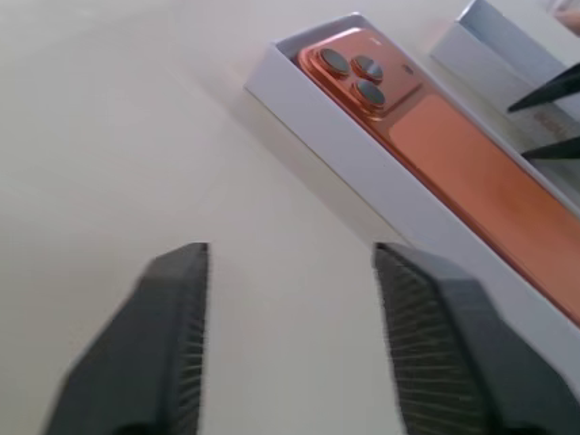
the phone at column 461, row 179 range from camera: 0.23 m
